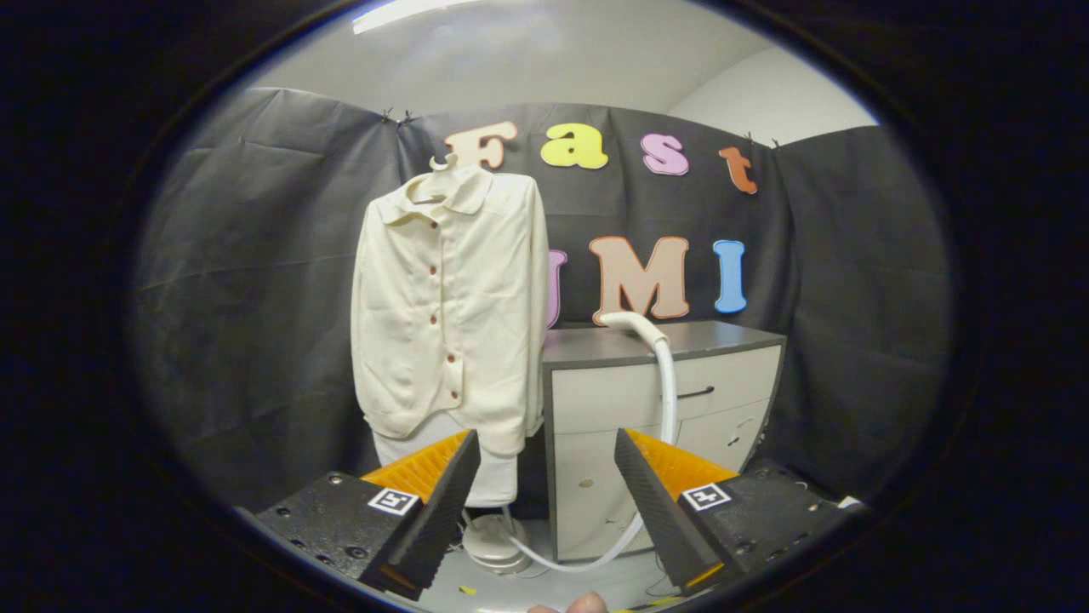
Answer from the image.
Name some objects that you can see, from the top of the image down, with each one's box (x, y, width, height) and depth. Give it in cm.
1. orange letter: [444, 121, 73, 48], 78.6 cm
2. yellow letter: [540, 123, 68, 46], 80.6 cm
3. pink letter: [641, 134, 48, 42], 82.6 cm
4. orange letter: [719, 147, 38, 47], 83.9 cm
5. white clothes hanger: [409, 152, 55, 52], 50.2 cm
6. cream button jacket: [351, 166, 198, 289], 48.4 cm
7. orange letter: [590, 237, 99, 88], 86.6 cm
8. blue letter: [713, 240, 34, 73], 90.2 cm
9. pink letter: [547, 249, 20, 80], 85.2 cm
10. white drawer cabinet: [544, 321, 241, 239], 46.1 cm

